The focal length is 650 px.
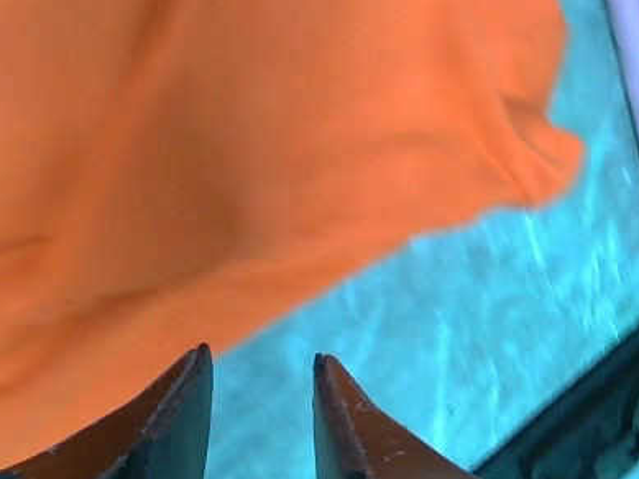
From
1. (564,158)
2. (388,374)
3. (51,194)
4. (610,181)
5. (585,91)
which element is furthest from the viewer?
(610,181)

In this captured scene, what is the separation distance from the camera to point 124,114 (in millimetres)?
185

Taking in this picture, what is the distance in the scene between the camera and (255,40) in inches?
7.99

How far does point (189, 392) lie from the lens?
111 mm

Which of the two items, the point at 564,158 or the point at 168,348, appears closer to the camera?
the point at 168,348

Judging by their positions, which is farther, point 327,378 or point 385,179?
point 385,179

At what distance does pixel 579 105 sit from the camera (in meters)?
0.295

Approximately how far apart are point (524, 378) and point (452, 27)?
0.179 metres

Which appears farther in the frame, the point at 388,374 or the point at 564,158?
the point at 388,374

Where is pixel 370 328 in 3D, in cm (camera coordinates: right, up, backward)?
(2.0, -3.6, -25.8)

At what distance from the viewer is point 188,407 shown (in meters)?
0.106

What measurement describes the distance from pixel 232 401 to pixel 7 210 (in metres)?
0.103

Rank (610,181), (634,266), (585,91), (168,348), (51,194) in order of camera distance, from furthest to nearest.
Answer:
1. (634,266)
2. (610,181)
3. (585,91)
4. (168,348)
5. (51,194)

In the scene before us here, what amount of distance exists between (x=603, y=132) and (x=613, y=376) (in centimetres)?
13.9

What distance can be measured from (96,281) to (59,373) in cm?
3.3

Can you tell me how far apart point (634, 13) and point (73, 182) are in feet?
0.782

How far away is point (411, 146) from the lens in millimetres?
228

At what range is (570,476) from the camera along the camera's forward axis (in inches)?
13.67

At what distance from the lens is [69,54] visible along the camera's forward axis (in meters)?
0.175

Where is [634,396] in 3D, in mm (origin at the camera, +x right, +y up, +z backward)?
(175, -87, -357)

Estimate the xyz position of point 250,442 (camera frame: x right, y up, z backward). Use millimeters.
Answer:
(-26, -77, -239)

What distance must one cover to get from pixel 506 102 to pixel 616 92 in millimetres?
95

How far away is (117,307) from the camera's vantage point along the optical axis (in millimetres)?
191
